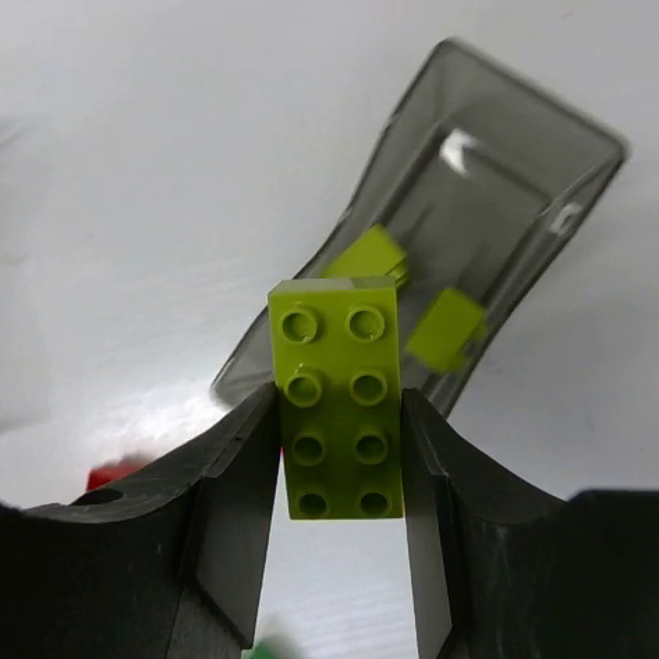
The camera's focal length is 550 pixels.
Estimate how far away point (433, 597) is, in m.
0.076
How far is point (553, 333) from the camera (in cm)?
25.5
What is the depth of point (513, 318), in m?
0.257
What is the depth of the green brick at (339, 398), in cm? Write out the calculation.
True size ≈ 2.9 cm
Endpoints: (280, 401), (398, 396)
Apparent size = √((398 − 280)² + (401 − 396)²) = 118 px
Depth = focal length × true size / apparent size = 550 × 2.9 / 118 = 13.5 cm
